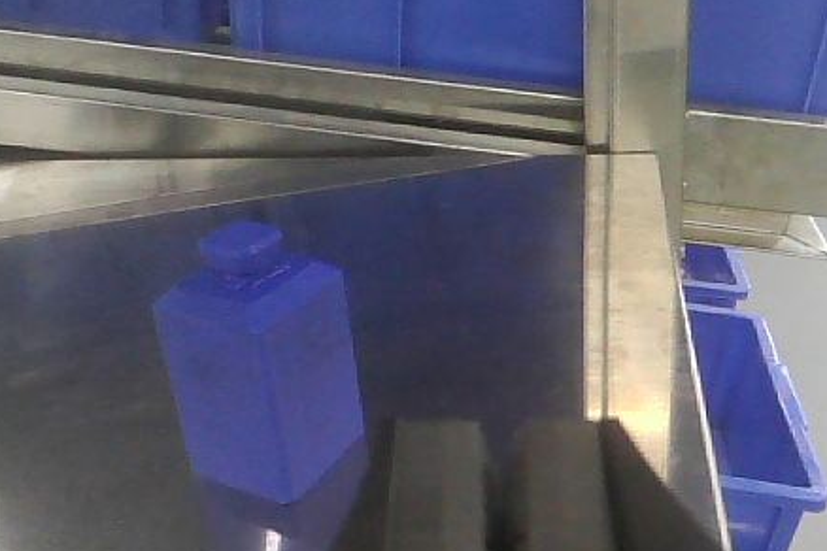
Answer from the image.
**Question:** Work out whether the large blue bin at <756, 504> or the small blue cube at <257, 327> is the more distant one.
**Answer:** The large blue bin.

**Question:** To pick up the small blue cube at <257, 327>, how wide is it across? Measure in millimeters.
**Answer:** 59 mm.

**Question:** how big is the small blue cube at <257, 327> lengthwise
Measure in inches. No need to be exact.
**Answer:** 4 in.

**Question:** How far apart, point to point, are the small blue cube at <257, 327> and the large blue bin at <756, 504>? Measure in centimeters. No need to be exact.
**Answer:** 80 cm.

